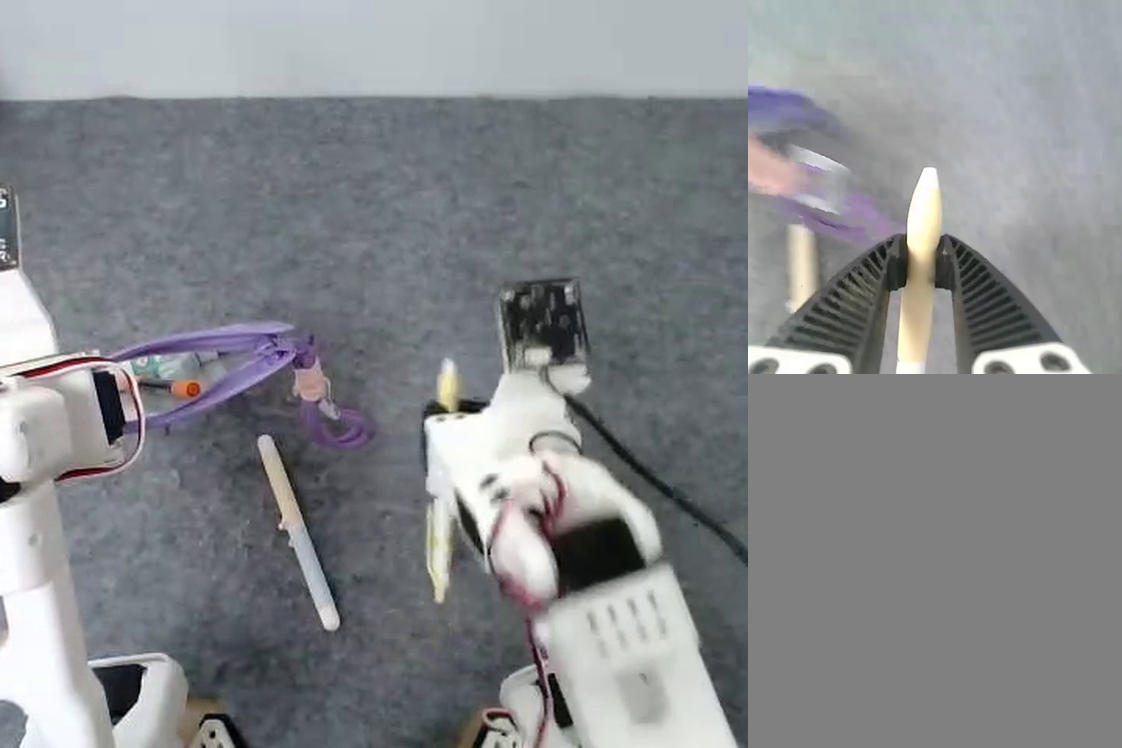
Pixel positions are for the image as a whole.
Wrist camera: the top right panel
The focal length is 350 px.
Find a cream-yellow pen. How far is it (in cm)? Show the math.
Pixel: (922, 206)
Opposite edges: (907, 270), (935, 272)
Size in the image = √((935 - 907)² + (272 - 270)²) = 28 px
Real size ≈ 1.0 cm
Depth = focal length · real size / size in the image = 350 · 1.0 / 28 = 12.5 cm
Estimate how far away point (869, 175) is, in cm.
26.6
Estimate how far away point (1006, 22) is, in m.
0.296
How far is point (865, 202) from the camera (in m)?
0.259
